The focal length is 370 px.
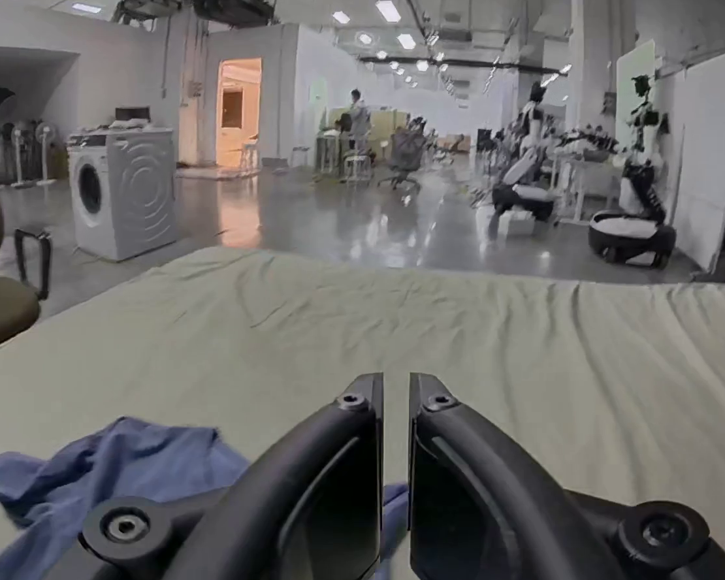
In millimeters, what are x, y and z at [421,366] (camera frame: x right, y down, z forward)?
(98, 132, 624)

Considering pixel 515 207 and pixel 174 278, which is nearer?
pixel 174 278

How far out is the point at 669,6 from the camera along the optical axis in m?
3.78

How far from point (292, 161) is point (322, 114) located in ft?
3.88

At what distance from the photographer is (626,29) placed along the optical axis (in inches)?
151.02

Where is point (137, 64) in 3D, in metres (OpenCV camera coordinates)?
(-4.557, -4.092, 5.493)

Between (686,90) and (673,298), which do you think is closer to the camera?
(673,298)

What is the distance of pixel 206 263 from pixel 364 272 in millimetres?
462

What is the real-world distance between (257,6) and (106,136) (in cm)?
567.2

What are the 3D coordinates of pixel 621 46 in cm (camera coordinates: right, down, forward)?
(408.7, -365.7, 397.1)

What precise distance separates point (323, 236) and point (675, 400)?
2.98m

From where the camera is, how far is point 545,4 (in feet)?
15.84

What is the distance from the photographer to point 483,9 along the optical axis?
5.69 m

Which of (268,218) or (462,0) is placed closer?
(268,218)

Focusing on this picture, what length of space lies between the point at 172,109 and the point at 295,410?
7629mm

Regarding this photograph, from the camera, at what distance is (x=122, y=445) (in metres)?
0.41

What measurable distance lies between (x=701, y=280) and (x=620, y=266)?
685 millimetres

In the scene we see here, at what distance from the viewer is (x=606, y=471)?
378 mm

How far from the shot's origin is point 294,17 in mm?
6238

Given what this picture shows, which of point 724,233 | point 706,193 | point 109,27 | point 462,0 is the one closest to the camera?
point 724,233

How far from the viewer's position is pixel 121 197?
6.605 ft

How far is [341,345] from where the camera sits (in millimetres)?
684

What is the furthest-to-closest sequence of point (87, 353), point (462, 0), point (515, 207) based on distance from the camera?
1. point (462, 0)
2. point (515, 207)
3. point (87, 353)
